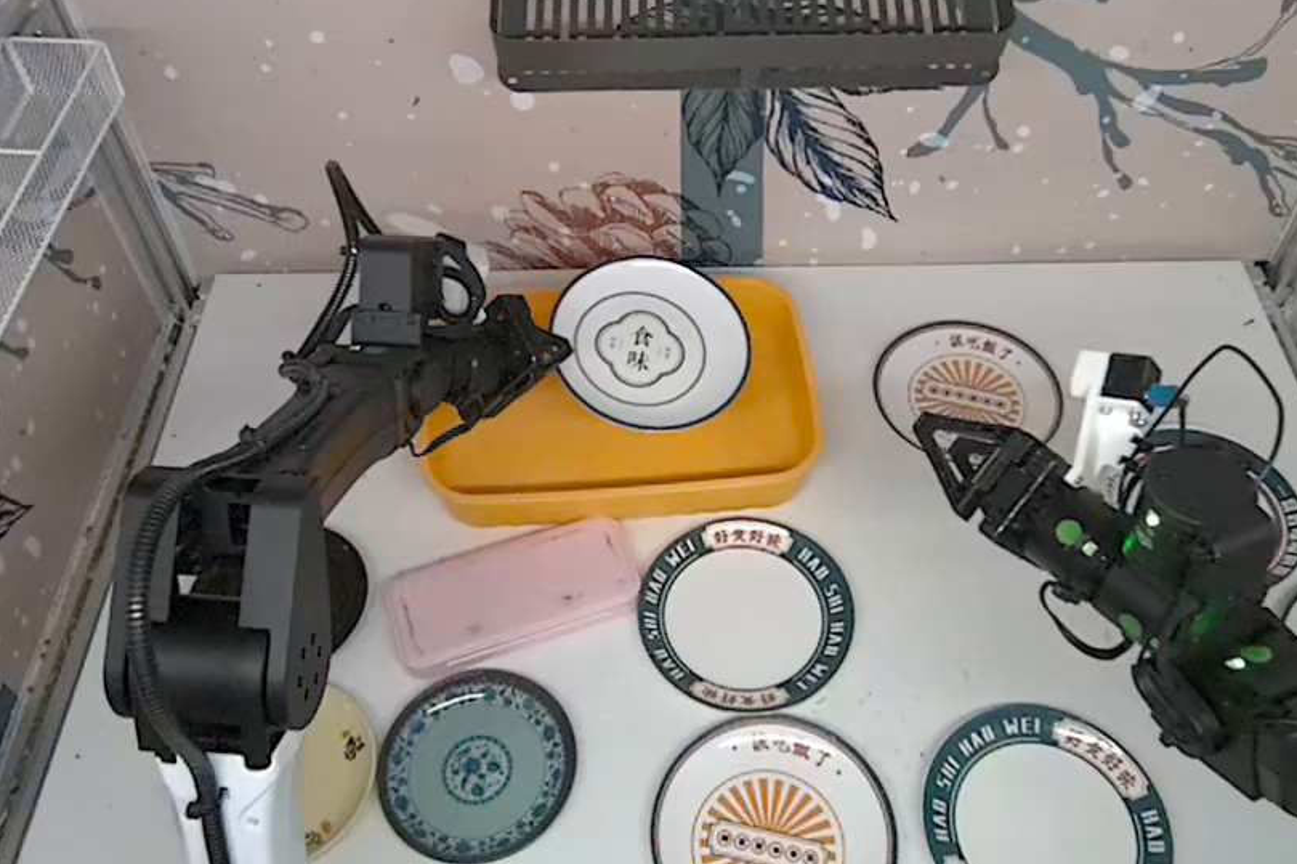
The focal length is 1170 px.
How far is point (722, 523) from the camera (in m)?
1.01
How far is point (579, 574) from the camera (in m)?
0.98
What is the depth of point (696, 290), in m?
1.06
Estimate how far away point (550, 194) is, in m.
1.20
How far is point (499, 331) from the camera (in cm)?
91.6
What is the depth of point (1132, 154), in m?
1.16
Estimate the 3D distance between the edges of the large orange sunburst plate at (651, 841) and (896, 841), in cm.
17.8
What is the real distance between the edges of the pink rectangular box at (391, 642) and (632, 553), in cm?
20.7
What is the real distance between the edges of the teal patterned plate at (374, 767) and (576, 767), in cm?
15.3
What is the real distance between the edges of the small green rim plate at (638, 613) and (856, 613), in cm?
18.1
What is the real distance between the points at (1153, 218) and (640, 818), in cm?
80.4
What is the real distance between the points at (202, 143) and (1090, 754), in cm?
97.0
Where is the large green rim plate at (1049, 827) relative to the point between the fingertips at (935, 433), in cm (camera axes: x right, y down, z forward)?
9.7, 29.3, 6.0
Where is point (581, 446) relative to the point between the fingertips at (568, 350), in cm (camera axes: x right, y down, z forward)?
1.4, 8.1, -3.7
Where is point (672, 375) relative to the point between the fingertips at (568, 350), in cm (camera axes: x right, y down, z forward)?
9.0, 2.2, 0.6
